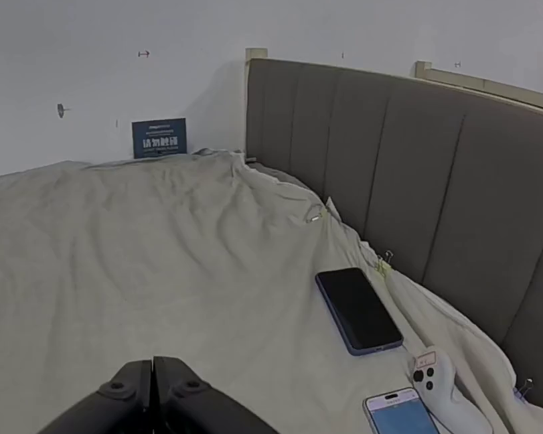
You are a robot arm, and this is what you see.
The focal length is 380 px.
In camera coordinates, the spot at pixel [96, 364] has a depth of 0.398 m.
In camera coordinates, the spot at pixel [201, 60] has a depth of 1.138 m.
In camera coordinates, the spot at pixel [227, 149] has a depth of 1.298 m.
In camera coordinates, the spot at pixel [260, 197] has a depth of 0.832 m.
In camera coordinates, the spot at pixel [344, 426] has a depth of 0.373 m.
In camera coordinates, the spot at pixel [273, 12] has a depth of 1.176 m.
